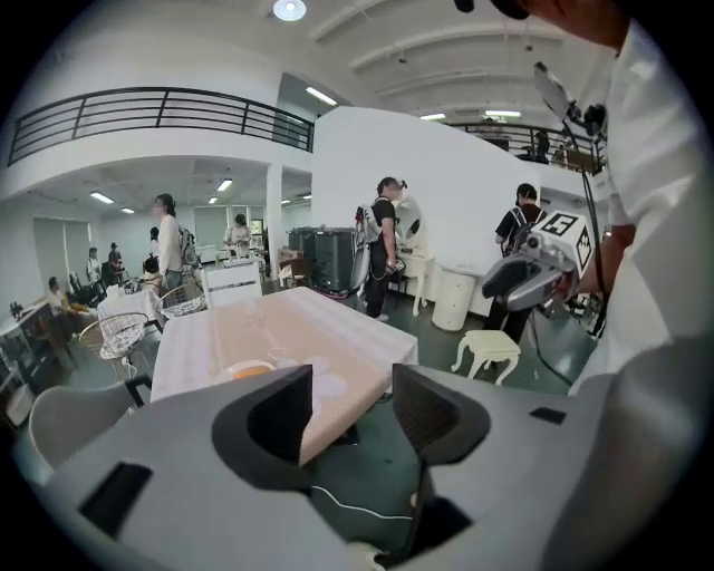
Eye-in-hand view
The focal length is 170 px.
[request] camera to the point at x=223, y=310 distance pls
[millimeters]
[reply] 608 millimeters
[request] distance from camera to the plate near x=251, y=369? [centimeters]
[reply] 28.4 centimeters
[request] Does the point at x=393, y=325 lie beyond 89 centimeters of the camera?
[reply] yes
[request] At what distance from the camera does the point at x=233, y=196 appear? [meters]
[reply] 4.481 meters
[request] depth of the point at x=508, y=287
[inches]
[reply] 8.3 inches
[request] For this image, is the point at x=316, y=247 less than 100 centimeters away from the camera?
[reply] no
